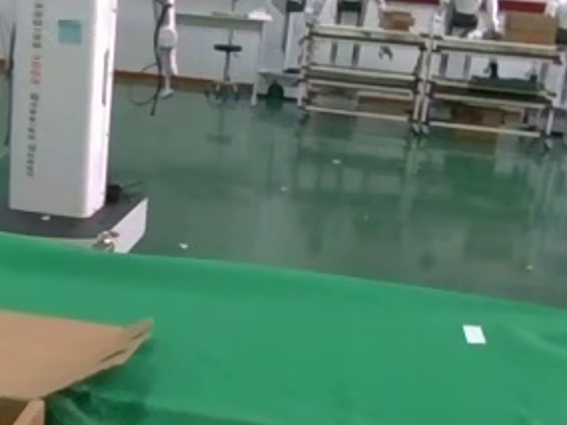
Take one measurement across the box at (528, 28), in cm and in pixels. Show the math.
Real size ~ 34.2 cm
Edge pixels: (506, 26), (556, 32)
Size in the image = sqrt((556 - 506)**2 + (32 - 26)**2) = 50 px
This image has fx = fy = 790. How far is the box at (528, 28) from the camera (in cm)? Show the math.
Distance from the camera = focal length * real size / size in the image = 790 * 34.2 / 50 = 540.4 cm
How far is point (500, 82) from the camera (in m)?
5.714
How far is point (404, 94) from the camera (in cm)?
596.1
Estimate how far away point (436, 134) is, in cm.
576.2
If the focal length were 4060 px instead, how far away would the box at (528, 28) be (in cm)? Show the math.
Distance from the camera = focal length * real size / size in the image = 4060 * 34.2 / 50 = 2777.0 cm
